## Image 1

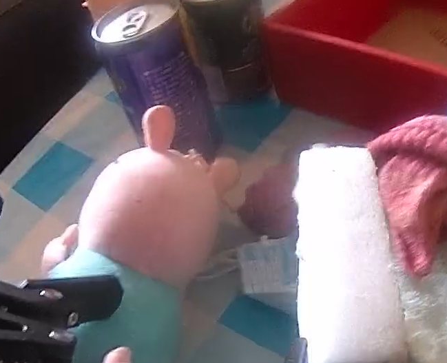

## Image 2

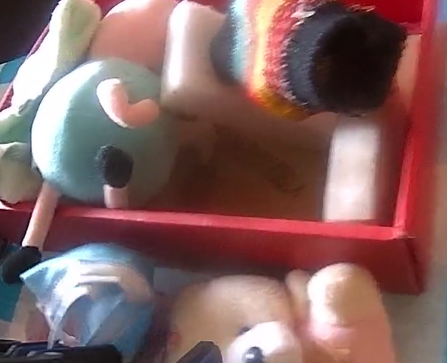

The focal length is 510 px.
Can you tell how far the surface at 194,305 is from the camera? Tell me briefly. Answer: Estimated at 8.5 in.
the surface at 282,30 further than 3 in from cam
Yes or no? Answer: Yes
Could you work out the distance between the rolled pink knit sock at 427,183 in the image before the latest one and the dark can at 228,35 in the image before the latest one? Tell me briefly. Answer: Roughly 7.8 in.
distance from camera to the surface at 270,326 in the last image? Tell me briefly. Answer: Maybe 7.4 in.
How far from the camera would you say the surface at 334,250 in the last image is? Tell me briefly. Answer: Close to 7.5 in.
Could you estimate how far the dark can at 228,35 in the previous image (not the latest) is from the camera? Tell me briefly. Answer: It's roughly 13.1 in from the lens.
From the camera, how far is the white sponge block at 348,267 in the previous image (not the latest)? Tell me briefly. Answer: Estimated at 4.0 in.
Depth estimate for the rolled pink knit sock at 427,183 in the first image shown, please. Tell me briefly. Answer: It's about 6.9 in away.
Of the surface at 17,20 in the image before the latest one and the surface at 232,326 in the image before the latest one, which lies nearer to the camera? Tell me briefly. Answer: Closer: the surface at 232,326 in the image before the latest one
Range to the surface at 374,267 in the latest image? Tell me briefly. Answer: Estimated at 7.7 in.
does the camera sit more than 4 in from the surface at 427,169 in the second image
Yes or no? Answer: Yes
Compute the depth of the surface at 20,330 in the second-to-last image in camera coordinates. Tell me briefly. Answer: The surface at 20,330 in the second-to-last image sits about 5.2 in away.
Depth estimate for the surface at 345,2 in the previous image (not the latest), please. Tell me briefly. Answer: That's 14.8 in.
